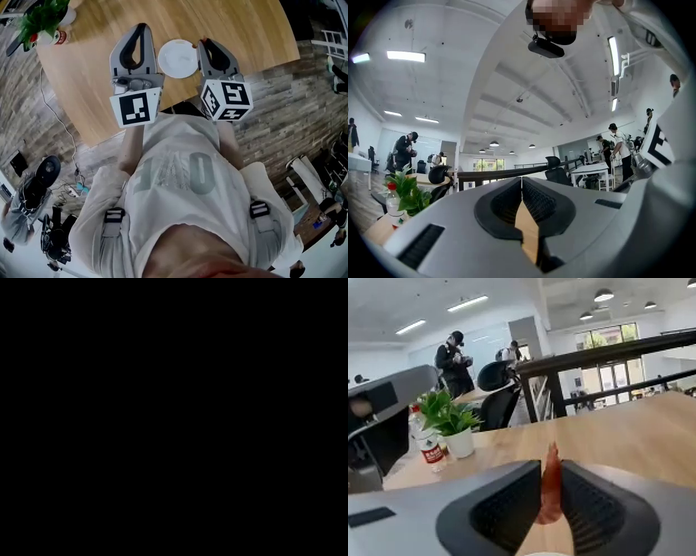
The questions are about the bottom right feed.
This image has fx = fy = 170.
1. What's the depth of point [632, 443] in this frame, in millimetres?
414 millimetres
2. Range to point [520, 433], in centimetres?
69.6 centimetres
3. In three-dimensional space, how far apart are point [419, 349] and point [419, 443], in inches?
263.8 inches
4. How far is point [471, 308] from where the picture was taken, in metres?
4.766 metres
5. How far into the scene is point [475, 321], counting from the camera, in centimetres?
493.0 centimetres
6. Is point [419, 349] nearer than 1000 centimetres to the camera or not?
yep
